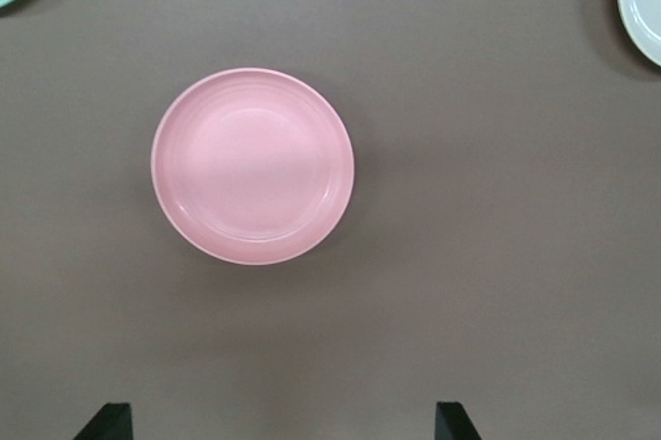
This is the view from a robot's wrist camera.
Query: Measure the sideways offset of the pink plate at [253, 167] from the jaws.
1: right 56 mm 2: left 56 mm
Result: 2: left 56 mm
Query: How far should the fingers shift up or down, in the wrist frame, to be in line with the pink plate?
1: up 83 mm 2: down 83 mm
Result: 1: up 83 mm
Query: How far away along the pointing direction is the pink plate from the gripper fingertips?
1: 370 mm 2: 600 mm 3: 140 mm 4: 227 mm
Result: 1: 370 mm
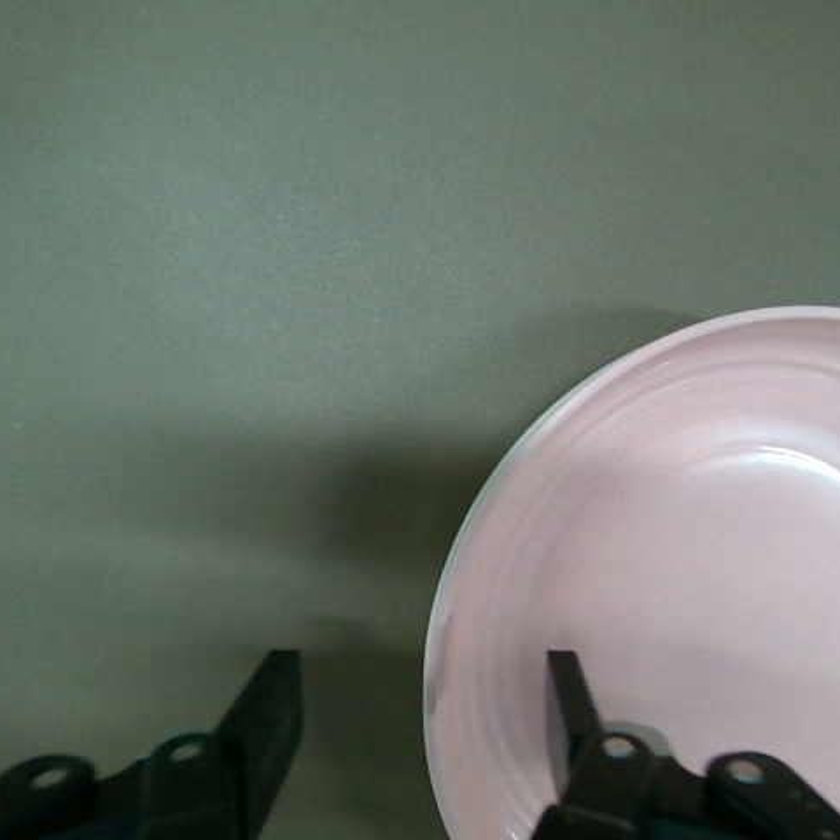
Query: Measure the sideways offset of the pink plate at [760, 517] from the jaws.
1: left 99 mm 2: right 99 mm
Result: 2: right 99 mm
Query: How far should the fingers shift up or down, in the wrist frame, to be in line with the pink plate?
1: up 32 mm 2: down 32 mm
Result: 1: up 32 mm
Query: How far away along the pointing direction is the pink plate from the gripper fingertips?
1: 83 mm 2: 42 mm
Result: 2: 42 mm
